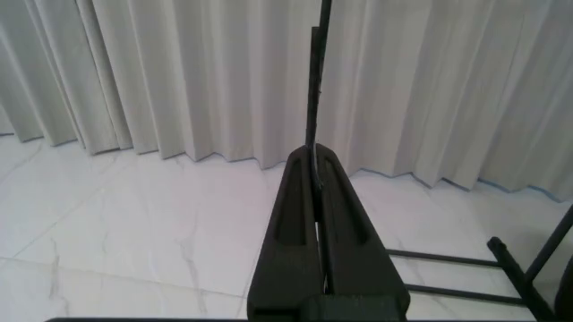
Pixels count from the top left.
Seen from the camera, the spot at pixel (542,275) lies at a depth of 98.8 centimetres.
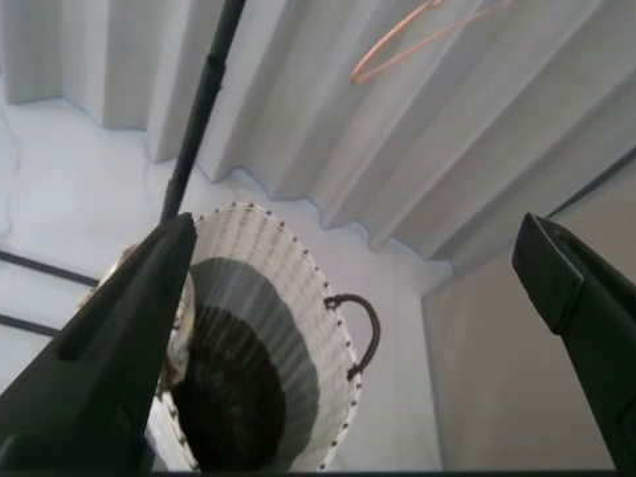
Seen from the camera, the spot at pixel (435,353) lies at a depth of 138.3 centimetres.
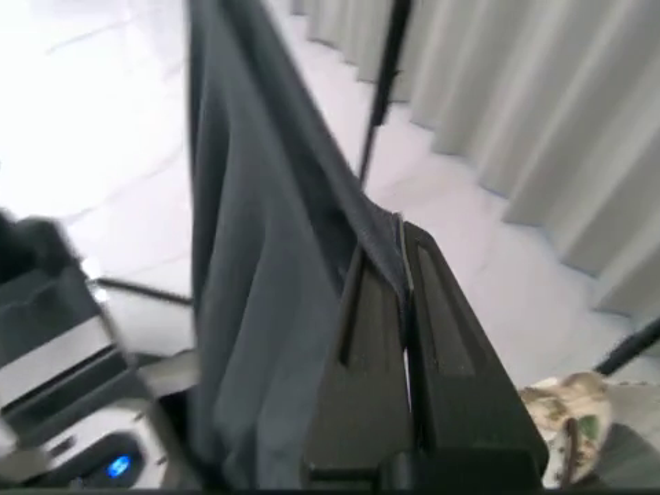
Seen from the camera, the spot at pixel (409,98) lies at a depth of 192.3 centimetres.
